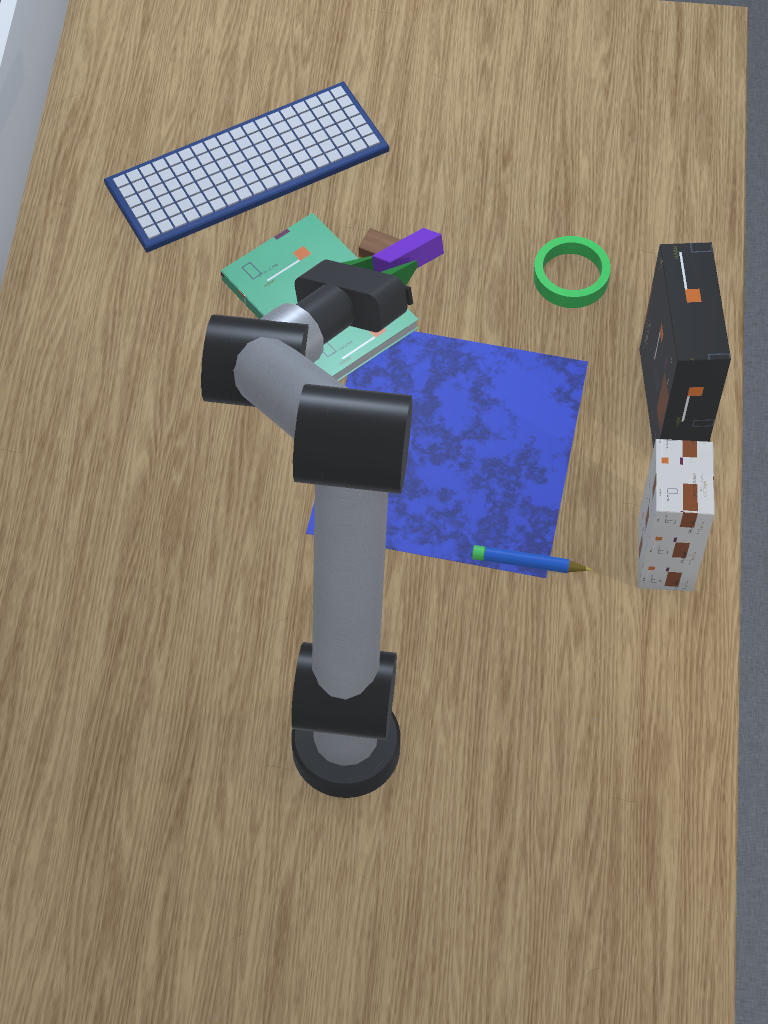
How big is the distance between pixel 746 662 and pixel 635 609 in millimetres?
830

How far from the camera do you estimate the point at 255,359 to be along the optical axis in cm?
210.8

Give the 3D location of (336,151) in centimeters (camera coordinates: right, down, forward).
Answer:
(-6.3, -47.8, 275.2)

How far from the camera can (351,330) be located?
2.602m

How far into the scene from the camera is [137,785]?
7.592 ft

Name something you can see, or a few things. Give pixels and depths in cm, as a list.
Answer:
- box [684, 344]: 235.4 cm

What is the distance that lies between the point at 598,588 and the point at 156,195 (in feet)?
2.606

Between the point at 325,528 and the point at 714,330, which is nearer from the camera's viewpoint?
the point at 325,528

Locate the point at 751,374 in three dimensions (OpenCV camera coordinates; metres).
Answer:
(0.616, -0.230, 3.476)

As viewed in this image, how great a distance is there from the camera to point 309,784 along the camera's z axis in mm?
2310

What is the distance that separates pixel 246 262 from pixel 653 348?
1.764ft

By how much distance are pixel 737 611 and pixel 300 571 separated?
51.5 cm

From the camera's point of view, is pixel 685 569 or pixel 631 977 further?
pixel 685 569

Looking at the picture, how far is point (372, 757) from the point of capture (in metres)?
2.294

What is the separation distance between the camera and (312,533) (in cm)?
247.7

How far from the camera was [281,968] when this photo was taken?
7.248ft

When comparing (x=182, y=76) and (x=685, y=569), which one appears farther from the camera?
(x=182, y=76)

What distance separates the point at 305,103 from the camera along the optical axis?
2.798 m
